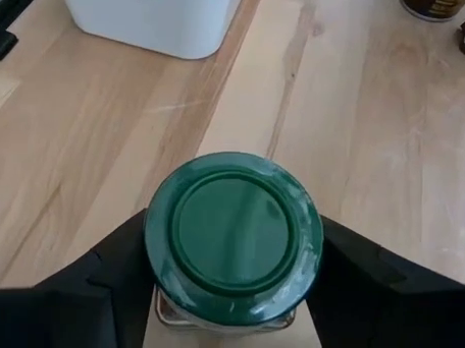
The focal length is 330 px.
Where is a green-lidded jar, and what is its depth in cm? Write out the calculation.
Location: (235, 236)
Edges: (146, 242), (321, 242)
Apparent span = 321 - 146 = 175 px
Actual span: about 4.1 cm
Depth = focal length * actual span / apparent span = 330 * 4.1 / 175 = 7.7 cm
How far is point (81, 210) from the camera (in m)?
0.193
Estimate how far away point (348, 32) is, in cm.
26.8
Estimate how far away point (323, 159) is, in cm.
21.2
